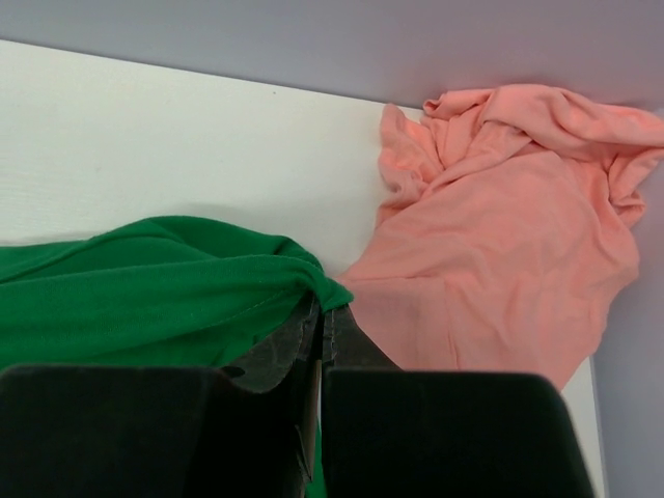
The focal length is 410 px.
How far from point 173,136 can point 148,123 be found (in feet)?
0.060

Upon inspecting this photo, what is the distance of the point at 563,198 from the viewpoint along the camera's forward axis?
1.132 feet

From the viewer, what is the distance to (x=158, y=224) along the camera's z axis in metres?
0.228

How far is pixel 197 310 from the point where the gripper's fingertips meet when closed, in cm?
8.3

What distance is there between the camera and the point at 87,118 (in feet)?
0.893

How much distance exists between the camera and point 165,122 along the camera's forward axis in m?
0.289

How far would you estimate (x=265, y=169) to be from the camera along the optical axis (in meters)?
0.307

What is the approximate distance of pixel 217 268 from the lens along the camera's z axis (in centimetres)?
18.6

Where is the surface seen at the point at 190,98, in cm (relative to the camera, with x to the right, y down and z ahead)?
(-11.0, -10.9, 29.7)

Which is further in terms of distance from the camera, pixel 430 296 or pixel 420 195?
pixel 420 195

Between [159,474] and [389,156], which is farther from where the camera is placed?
[389,156]

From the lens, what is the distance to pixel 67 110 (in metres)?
0.269

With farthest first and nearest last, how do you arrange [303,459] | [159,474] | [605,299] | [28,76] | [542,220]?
[605,299], [542,220], [28,76], [303,459], [159,474]

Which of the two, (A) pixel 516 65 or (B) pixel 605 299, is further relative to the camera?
(B) pixel 605 299

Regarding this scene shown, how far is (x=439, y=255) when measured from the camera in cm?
31.0

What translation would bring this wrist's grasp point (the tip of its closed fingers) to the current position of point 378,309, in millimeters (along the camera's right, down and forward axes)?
(32, 26, 137)

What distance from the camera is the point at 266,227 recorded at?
0.299m

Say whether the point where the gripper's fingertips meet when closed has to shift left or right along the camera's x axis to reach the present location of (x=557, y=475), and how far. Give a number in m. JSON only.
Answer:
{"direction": "right", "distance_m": 0.021}

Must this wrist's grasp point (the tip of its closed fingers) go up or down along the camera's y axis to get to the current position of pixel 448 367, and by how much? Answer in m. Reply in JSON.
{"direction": "down", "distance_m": 0.072}

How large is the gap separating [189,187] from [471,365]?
248 mm

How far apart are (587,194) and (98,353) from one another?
0.405m

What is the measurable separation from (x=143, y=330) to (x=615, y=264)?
36.4 cm

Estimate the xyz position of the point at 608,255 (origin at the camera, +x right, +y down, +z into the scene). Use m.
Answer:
(0.229, 0.008, 0.344)

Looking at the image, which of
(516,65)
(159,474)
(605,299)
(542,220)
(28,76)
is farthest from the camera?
(605,299)

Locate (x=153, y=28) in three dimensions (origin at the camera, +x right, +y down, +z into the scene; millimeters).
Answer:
(-118, -137, 254)

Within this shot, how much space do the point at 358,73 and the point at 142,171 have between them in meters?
0.173

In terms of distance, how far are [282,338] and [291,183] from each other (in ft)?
0.750
